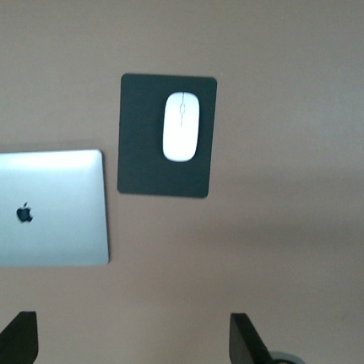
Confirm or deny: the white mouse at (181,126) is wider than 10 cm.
no
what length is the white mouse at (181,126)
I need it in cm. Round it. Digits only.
12
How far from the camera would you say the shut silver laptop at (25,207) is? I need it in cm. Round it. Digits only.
60
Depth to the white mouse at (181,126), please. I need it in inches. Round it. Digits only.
22
